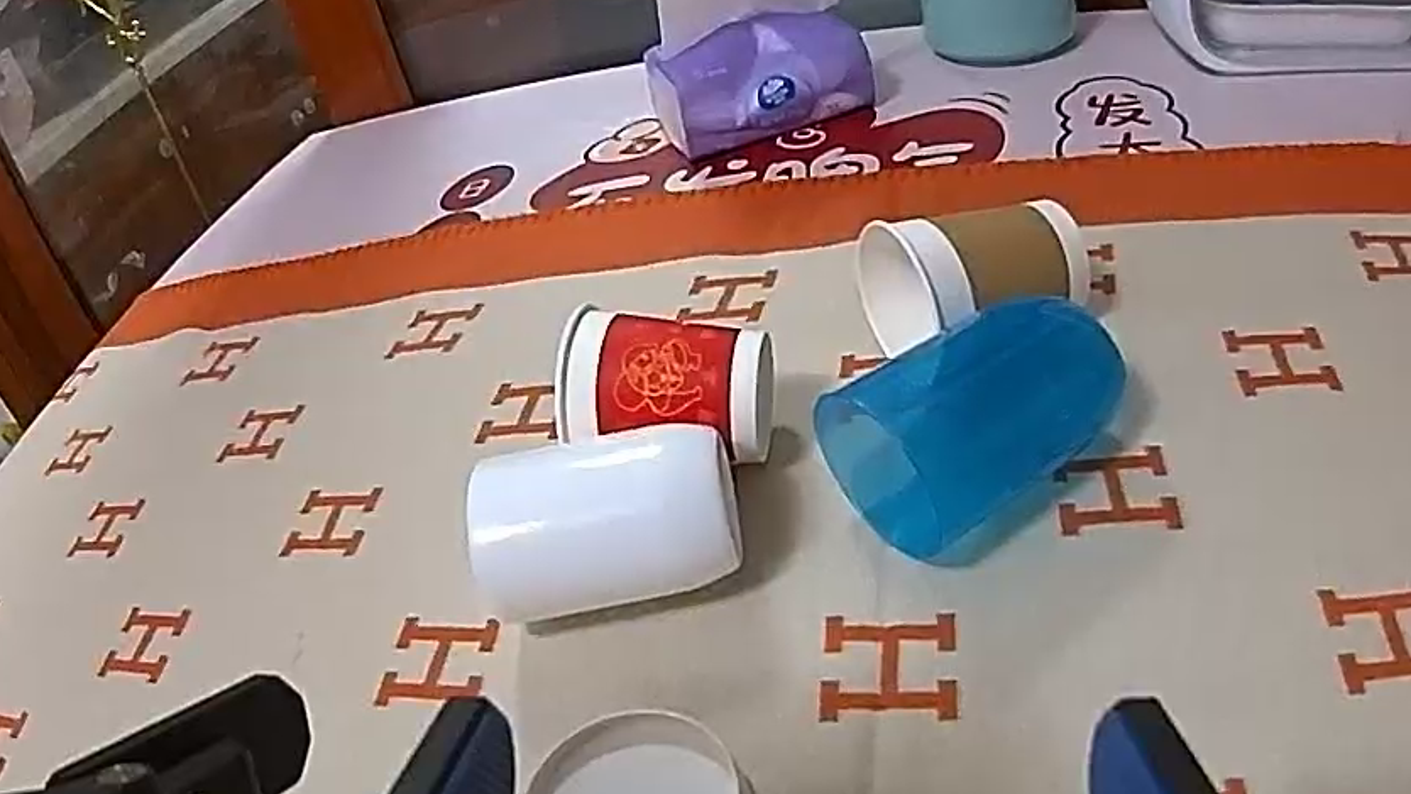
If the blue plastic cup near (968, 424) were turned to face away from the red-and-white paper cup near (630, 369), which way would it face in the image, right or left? right
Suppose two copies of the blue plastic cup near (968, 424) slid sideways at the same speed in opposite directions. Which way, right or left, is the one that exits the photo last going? left
